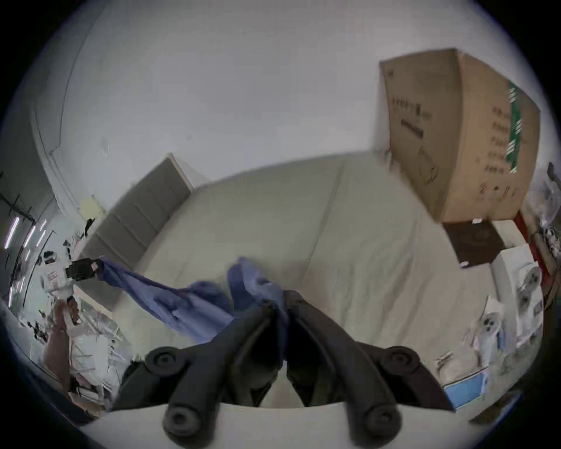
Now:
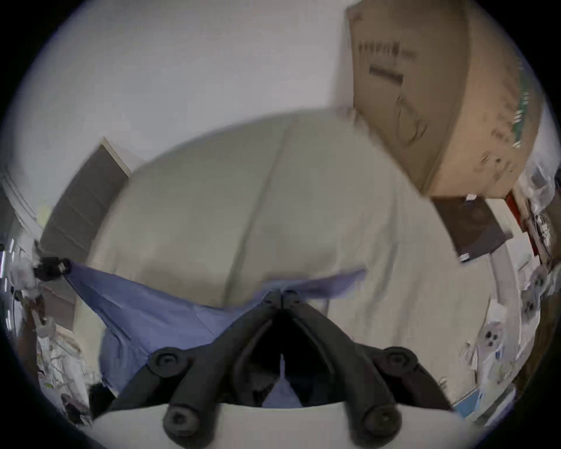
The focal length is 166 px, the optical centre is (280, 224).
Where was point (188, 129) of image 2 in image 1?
[253, 160]
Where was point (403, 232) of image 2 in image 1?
[418, 246]
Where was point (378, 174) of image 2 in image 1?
[404, 207]
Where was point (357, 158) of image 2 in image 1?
[390, 195]
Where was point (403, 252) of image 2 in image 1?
[417, 259]
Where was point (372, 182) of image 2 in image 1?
[399, 213]
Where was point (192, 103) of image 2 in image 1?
[258, 139]
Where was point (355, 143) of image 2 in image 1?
[389, 184]
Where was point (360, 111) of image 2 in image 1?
[394, 155]
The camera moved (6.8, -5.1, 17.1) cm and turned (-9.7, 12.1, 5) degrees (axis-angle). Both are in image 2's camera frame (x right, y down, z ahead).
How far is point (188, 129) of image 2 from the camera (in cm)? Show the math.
Match in image 1: (253, 160)
Lens distortion: too large to triangulate
Estimated depth ≈ 70.8 cm
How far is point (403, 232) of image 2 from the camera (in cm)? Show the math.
Match in image 1: (418, 246)
Lens distortion: too large to triangulate
Estimated depth ≈ 25.9 cm
